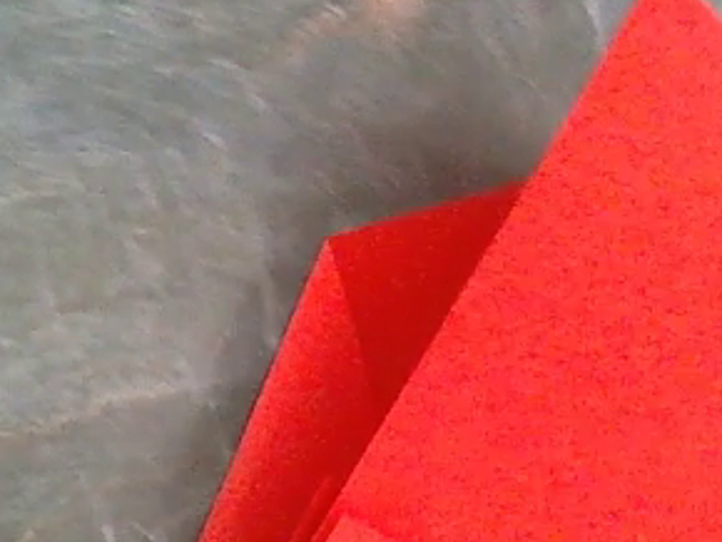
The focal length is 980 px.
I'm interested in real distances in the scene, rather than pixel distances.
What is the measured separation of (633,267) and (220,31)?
0.260 feet

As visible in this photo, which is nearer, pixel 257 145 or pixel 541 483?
pixel 541 483

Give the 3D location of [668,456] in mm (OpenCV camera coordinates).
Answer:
(50, 30, 156)

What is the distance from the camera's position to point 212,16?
6.72 inches

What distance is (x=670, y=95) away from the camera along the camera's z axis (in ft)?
0.54

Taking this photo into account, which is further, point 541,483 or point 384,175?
point 384,175

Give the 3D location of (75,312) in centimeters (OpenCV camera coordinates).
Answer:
(-4.3, 0.6, 14.9)

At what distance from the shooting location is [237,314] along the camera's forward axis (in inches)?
6.55

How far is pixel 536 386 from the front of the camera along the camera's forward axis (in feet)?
0.49

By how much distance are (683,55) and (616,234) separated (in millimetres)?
34

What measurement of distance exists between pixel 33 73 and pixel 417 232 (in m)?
0.07

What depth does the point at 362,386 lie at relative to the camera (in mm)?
170

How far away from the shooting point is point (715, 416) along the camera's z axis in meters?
0.16

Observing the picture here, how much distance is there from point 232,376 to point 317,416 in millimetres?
16

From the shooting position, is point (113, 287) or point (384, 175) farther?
point (384, 175)

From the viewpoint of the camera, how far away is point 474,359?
147 millimetres

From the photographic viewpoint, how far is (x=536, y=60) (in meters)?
0.22

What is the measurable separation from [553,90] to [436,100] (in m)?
0.04

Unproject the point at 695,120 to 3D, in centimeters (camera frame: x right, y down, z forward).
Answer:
(5.6, -2.5, 16.6)

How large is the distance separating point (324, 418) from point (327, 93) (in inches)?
2.35

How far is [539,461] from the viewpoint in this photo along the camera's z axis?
0.490 ft
